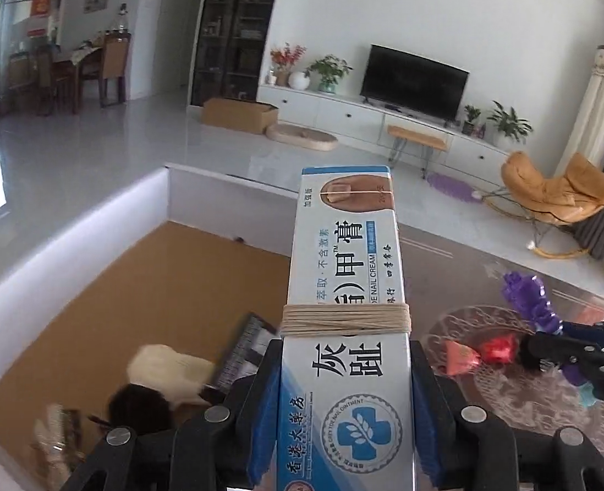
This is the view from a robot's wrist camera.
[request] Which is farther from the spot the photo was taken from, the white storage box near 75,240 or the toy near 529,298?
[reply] the white storage box
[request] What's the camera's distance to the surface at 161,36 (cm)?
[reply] around 369.4 cm
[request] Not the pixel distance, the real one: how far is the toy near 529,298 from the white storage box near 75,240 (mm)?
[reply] around 519 mm
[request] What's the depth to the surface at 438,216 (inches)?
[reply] around 84.0 in
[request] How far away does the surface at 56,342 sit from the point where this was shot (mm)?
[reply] around 323 mm
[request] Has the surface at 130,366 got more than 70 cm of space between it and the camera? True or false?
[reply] false
